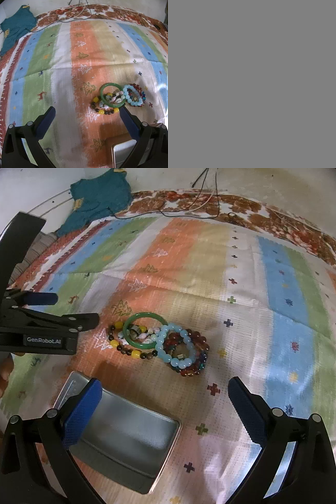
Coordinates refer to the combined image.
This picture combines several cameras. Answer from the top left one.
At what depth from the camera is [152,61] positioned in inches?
9.55

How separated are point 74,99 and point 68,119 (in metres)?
0.053

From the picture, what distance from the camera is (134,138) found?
0.188 ft

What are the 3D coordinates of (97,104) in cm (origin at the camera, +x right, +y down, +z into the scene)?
(3.5, 5.2, 19.6)

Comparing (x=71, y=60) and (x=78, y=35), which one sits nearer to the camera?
(x=71, y=60)

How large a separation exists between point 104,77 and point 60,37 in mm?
291

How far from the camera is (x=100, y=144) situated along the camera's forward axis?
150 millimetres

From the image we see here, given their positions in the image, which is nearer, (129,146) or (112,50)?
(129,146)

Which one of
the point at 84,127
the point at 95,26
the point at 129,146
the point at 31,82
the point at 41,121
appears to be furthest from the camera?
the point at 95,26

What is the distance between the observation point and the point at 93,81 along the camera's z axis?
8.78 inches

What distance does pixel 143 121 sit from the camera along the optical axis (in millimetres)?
165

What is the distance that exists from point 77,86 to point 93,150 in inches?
6.90

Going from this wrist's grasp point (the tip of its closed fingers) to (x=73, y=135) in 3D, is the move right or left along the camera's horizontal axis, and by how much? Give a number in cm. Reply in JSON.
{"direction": "left", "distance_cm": 3.2}

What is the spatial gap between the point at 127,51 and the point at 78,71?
0.702 ft

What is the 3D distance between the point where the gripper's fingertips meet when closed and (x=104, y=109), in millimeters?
80

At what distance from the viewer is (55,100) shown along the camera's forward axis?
0.201 metres

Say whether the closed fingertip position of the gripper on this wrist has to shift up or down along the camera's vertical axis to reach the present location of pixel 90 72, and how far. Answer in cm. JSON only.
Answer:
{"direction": "up", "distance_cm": 7.0}

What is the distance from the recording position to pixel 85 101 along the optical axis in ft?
0.649

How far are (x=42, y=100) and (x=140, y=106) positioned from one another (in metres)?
0.281

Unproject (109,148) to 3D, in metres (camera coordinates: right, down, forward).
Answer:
(0.051, 0.133, 0.117)

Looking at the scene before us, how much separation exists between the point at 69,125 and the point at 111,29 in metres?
0.488

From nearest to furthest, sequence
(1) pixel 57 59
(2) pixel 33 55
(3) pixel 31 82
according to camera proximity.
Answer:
(3) pixel 31 82 < (1) pixel 57 59 < (2) pixel 33 55

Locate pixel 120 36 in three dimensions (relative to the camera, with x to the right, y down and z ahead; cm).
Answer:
(18.2, -24.1, 32.0)

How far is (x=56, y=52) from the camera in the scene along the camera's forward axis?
0.921 feet

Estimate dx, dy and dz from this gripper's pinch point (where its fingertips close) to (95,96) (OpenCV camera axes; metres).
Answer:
(0.023, -0.004, 0.074)

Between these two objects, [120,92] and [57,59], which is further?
[57,59]

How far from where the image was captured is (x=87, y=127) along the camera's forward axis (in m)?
0.168
